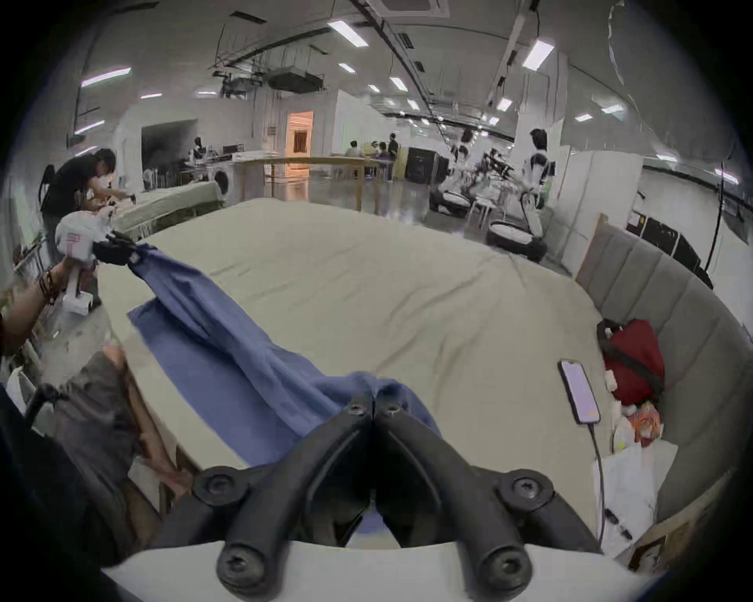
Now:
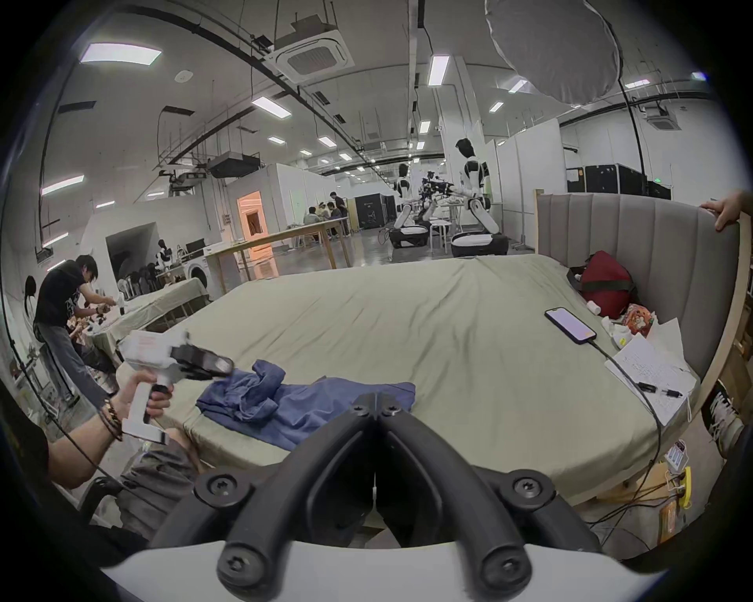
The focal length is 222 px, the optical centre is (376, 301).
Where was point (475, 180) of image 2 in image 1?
[538, 175]
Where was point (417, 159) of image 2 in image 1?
[485, 133]
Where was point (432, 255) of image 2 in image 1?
[465, 232]
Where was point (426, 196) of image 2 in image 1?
[481, 170]
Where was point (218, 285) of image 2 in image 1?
[238, 193]
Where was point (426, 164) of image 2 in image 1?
[493, 141]
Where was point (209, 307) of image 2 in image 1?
[207, 216]
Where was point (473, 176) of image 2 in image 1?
[537, 169]
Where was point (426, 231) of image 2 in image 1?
[468, 205]
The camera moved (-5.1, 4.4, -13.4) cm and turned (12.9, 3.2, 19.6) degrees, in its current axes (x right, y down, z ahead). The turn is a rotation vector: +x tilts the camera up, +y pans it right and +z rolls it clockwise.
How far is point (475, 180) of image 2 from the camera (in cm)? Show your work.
Same point in image 1: (538, 175)
Lens distortion: too large to triangulate
Depth by eye: about 207.5 cm
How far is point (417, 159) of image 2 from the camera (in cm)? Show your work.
Same point in image 1: (485, 133)
Lens distortion: too large to triangulate
Depth by eye: about 723.7 cm
